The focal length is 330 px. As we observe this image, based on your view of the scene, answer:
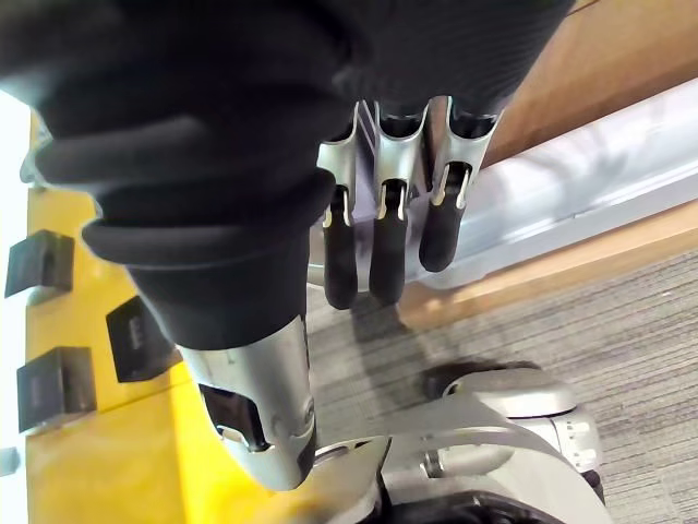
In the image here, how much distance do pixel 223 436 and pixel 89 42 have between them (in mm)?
70

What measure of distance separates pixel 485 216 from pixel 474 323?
487 mm

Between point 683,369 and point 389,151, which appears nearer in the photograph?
point 389,151

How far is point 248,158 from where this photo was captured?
0.048 metres

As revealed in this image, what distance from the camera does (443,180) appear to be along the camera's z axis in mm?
121

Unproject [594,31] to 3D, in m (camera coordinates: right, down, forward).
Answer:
(0.116, -0.111, 0.149)

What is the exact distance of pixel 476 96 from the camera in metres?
0.079

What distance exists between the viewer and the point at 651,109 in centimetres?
12.5

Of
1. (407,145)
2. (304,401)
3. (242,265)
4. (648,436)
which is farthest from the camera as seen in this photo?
(648,436)

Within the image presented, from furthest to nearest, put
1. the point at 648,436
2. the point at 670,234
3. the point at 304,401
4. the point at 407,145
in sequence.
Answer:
1. the point at 648,436
2. the point at 670,234
3. the point at 407,145
4. the point at 304,401

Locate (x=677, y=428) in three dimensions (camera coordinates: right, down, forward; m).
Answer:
(0.484, 0.221, 0.468)

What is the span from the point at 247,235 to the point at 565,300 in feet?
2.054

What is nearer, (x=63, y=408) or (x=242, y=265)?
(x=242, y=265)

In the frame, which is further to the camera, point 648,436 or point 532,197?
point 648,436

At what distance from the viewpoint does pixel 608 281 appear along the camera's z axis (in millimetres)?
534

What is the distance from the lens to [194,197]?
0.048 m

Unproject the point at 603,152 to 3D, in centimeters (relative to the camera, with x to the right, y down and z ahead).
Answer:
(10.3, -4.8, 13.0)

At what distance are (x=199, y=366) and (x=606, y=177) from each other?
16.4 cm

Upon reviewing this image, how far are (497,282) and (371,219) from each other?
331 millimetres

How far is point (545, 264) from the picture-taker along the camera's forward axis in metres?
0.398

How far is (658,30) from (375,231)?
0.160 m

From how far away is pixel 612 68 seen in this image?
0.158 m

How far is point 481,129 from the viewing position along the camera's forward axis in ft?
0.345
